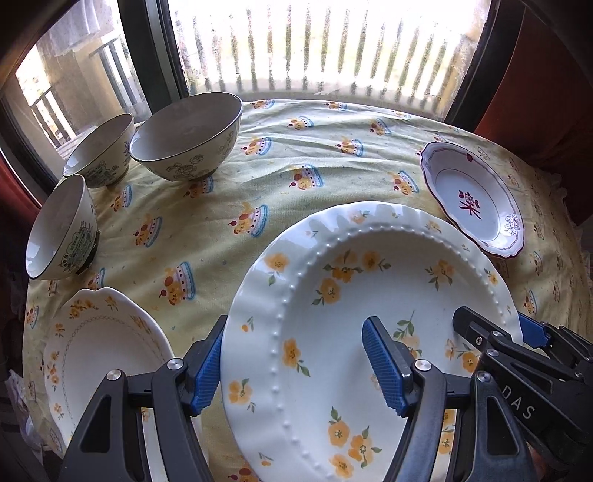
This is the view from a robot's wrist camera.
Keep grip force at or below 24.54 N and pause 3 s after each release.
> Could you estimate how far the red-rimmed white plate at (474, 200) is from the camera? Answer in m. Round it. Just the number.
0.23
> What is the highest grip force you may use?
24.54 N
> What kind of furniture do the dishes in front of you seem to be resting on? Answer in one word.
Table
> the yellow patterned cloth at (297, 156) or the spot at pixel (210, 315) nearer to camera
spot at pixel (210, 315)
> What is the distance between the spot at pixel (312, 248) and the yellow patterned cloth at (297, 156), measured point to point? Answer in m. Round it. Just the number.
0.17
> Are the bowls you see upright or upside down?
Upright, open side up
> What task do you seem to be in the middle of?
Handling or arranging dishes
